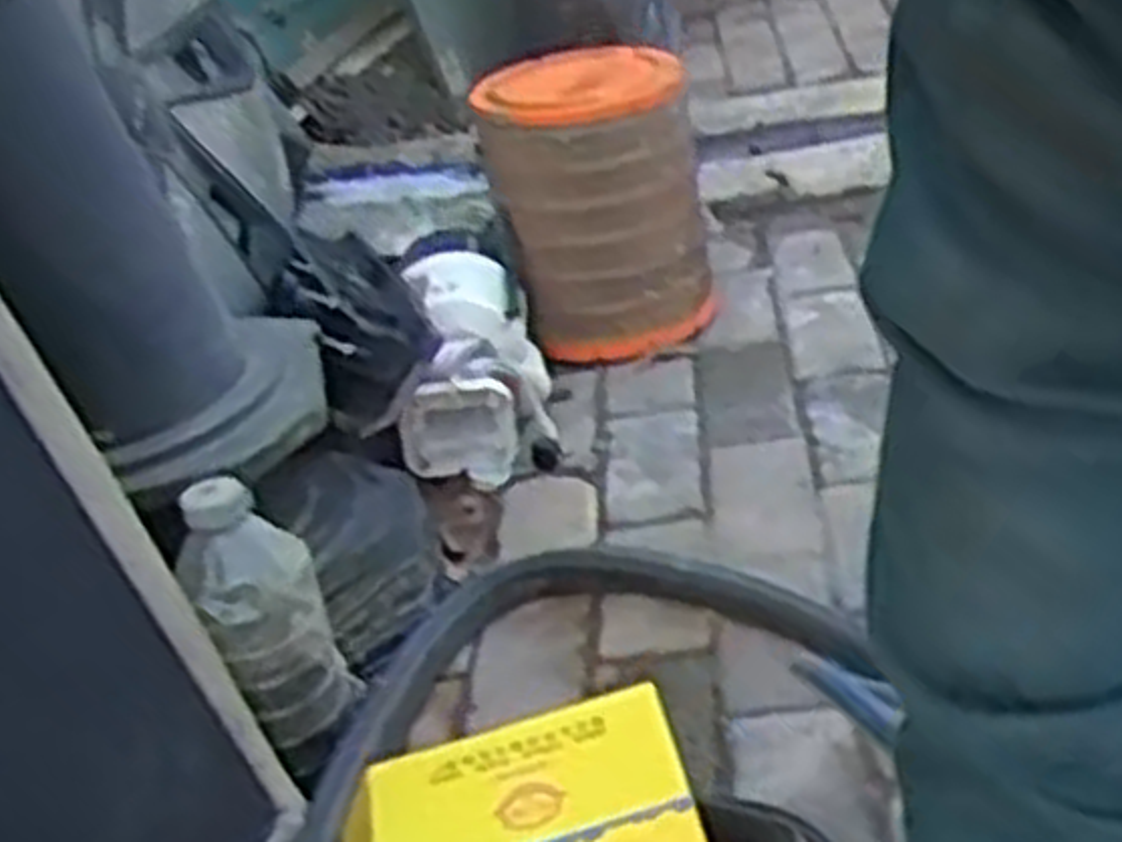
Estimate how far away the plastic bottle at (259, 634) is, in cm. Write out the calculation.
Edges: (193, 483), (335, 728)
True size ≈ 19.2 cm
Apparent size = √((335 − 193)² + (728 − 483)²) = 283 px
Focal length ≈ 1580 px
Distance = focal length × true size / apparent size = 1580 × 19.2 / 283 = 107.2 cm
